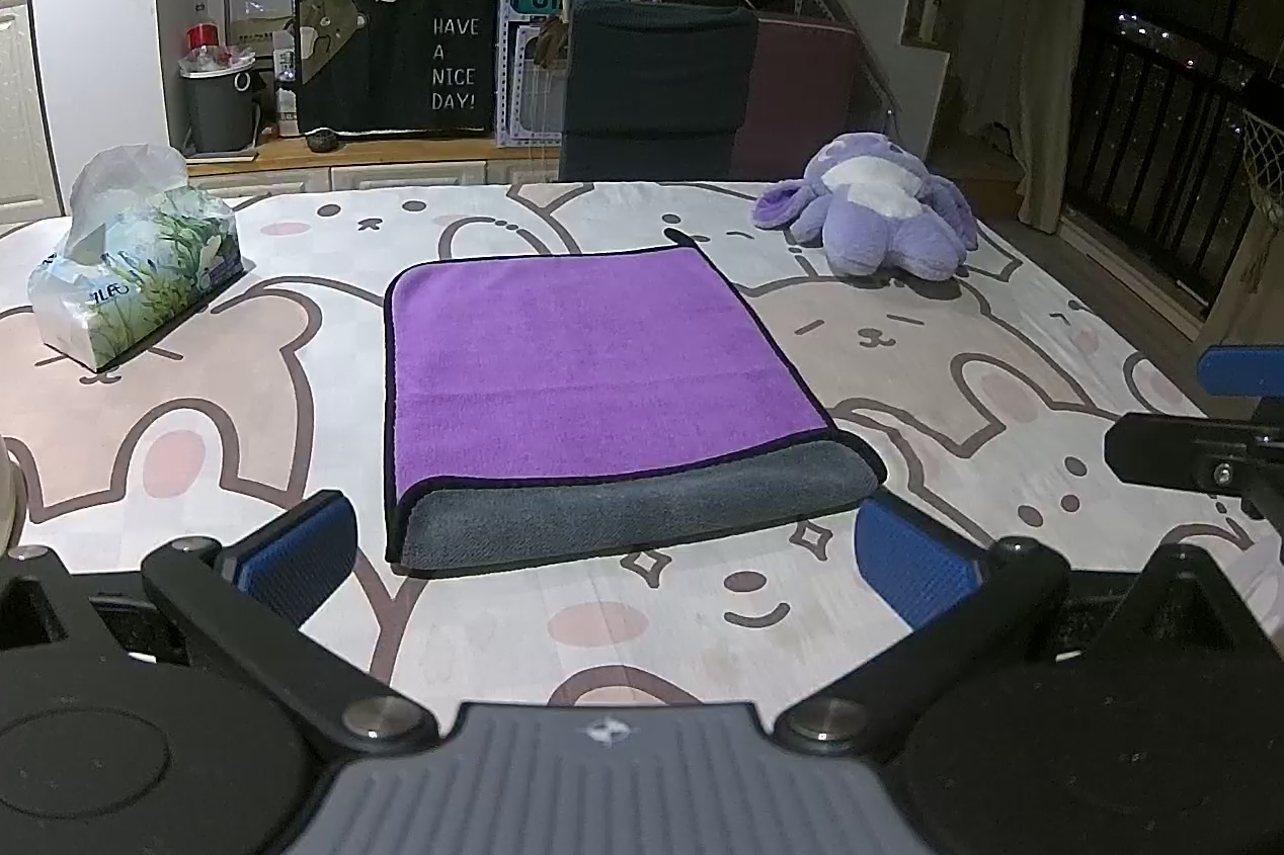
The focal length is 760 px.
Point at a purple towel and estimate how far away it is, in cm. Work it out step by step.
Position in the image: (588, 353)
Edges: (383, 423), (809, 386)
Size in the image = √((809 - 383)² + (423 - 386)²) = 428 px
Actual size ≈ 30.1 cm
Depth = focal length · actual size / size in the image = 760 · 30.1 / 428 = 53.4 cm
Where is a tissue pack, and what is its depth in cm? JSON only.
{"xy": [138, 281], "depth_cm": 48.7}
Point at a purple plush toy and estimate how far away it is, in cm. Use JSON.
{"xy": [877, 221], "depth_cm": 67.9}
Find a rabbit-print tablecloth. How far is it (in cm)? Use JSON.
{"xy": [963, 394], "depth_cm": 55.8}
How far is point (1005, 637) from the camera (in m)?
0.073
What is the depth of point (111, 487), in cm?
39.2
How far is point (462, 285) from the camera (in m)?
0.619
